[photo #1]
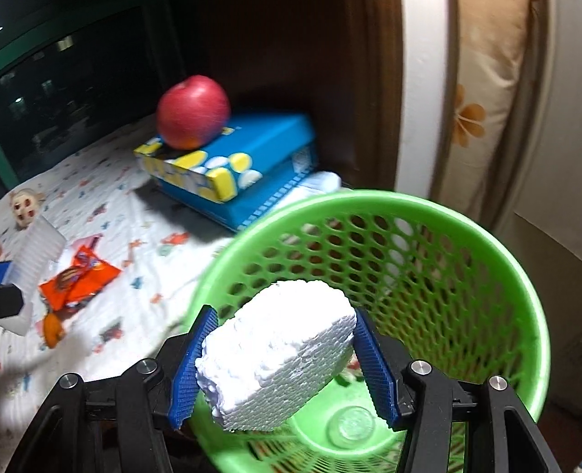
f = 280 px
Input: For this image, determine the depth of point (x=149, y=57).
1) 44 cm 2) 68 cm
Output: 2)
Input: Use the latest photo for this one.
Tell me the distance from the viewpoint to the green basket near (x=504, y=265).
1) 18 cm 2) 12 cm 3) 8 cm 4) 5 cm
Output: 1)
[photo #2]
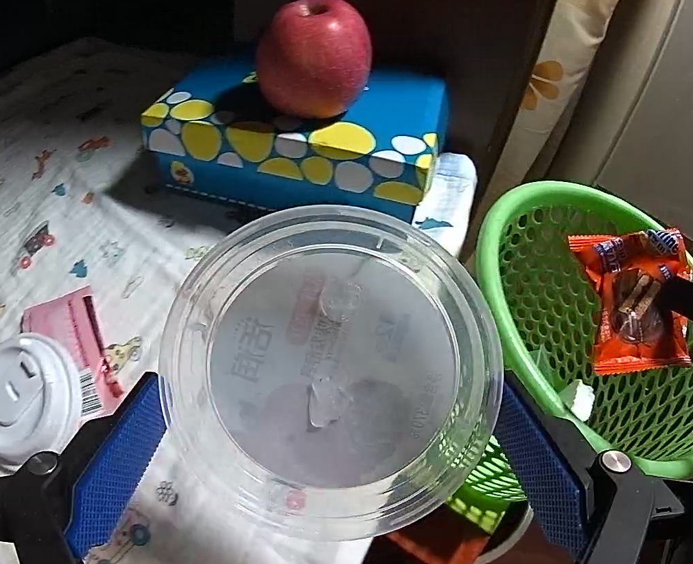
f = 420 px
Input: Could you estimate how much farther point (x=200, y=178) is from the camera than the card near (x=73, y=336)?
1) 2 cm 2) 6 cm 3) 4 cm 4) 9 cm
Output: 4)
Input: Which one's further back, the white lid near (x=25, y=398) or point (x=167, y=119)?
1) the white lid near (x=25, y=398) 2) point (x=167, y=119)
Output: 2)
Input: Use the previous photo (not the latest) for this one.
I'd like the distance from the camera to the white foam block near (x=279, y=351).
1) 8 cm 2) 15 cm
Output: 1)
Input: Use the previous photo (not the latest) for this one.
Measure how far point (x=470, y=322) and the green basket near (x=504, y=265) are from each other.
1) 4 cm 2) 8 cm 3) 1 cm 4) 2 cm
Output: 2)
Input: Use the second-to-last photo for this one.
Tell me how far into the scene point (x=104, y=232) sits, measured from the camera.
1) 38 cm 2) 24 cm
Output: 1)
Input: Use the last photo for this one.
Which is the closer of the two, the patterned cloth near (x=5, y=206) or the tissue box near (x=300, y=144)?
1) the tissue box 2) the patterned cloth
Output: 1)
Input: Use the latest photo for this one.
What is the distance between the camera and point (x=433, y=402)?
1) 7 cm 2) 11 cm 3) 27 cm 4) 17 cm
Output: 2)
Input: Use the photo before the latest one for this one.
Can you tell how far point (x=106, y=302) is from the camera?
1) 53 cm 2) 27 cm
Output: 2)
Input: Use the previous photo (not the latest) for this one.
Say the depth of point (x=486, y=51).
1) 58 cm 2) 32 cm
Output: 2)
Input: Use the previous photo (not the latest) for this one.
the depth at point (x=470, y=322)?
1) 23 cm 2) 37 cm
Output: 1)
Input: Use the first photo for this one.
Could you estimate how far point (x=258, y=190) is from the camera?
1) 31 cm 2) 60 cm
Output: 1)
